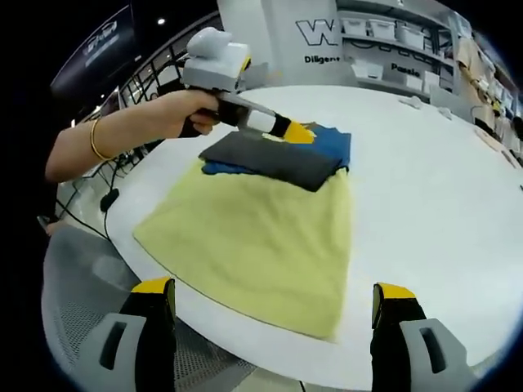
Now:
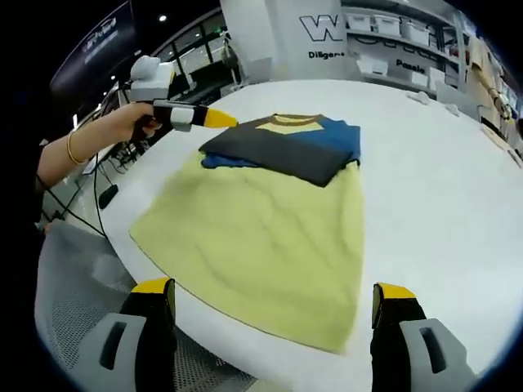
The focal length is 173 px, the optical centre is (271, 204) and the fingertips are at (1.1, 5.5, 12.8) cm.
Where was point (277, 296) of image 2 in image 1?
[273, 290]
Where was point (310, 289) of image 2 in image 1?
[301, 283]
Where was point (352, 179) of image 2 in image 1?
[341, 185]
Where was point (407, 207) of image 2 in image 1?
[393, 210]
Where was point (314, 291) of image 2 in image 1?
[305, 285]
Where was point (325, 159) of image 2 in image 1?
[317, 166]
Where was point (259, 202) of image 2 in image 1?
[256, 206]
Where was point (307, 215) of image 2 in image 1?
[300, 218]
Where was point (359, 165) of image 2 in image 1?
[348, 171]
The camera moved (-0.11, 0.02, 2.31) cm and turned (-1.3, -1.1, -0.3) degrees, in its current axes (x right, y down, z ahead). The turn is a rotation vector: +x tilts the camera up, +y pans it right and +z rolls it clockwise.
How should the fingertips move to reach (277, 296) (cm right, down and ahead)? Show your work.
In image 1: (273, 290)
Lens distortion: too large to triangulate
Estimated depth ≈ 14.5 cm
Right of the camera ≈ 0.6 cm
Down from the camera ≈ 8.6 cm
From the fingertips = (right, down, depth) - fingertips = (0.6, 8.6, 14.5) - (1.1, 5.5, 12.8) = (-0.5, 3.1, 1.7) cm
Between the fingers? no
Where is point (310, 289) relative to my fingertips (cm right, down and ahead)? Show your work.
In image 1: (301, 283)
Lens distortion: too large to triangulate
Estimated depth ≈ 14.3 cm
Right of the camera ≈ 3.6 cm
Down from the camera ≈ 7.8 cm
From the fingertips = (right, down, depth) - fingertips = (3.6, 7.8, 14.3) - (1.1, 5.5, 12.8) = (2.5, 2.3, 1.5) cm
Between the fingers? no
